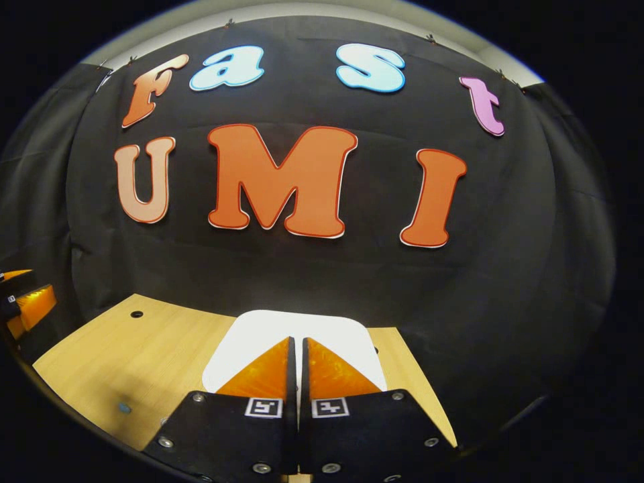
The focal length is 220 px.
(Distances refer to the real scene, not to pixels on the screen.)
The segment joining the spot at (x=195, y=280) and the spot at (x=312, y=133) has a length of 0.606 m.
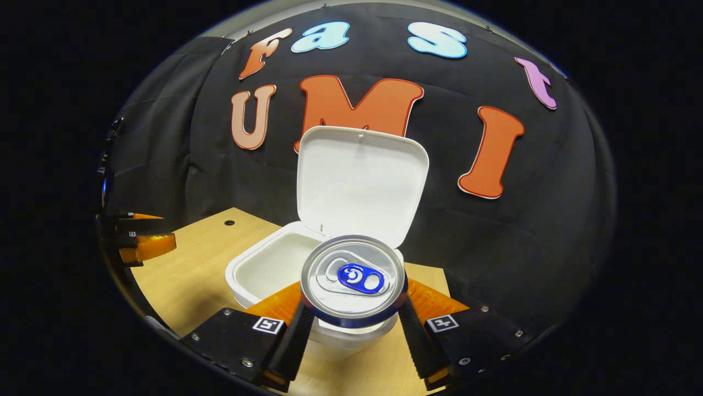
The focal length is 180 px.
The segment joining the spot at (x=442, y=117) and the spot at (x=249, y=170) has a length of 0.680 m.
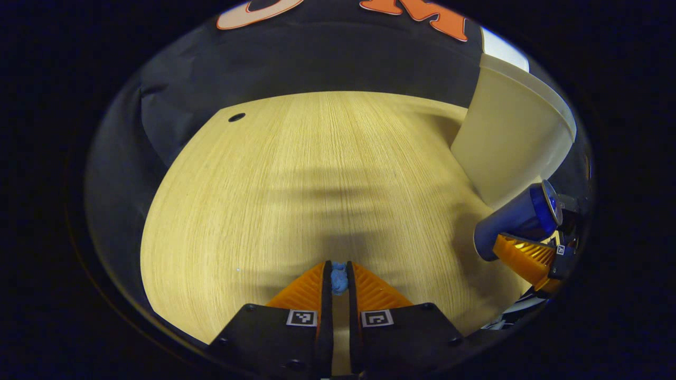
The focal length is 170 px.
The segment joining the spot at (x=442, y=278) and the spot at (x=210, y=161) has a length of 0.430 m.
